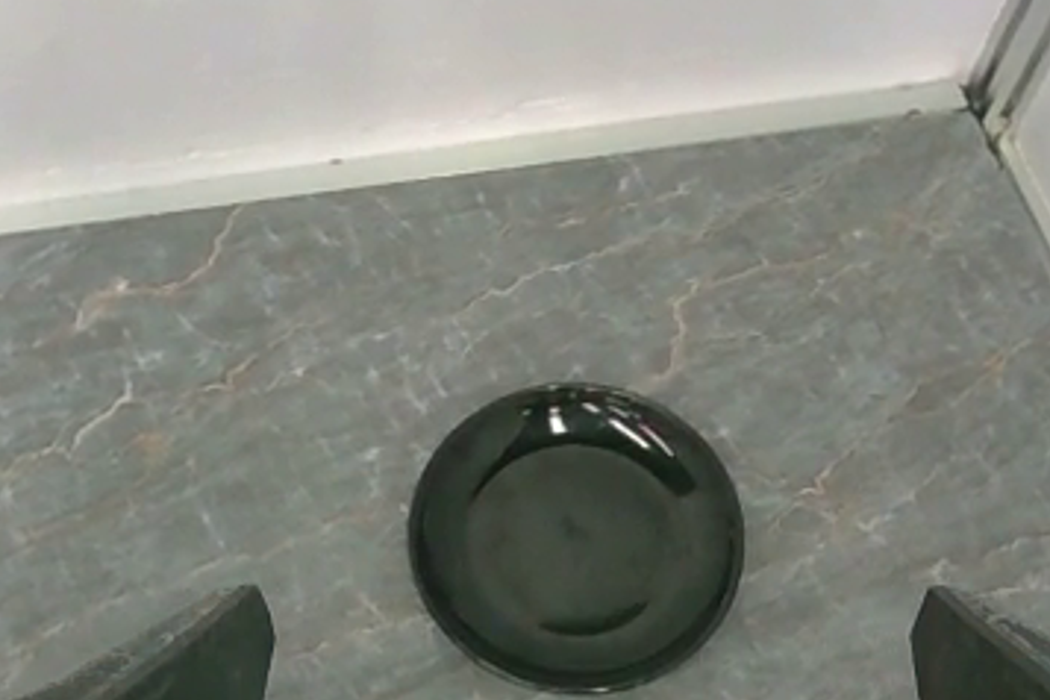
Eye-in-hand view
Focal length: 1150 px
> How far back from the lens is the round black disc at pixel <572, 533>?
Its depth is about 531 millimetres.
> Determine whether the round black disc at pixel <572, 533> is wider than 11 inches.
No.
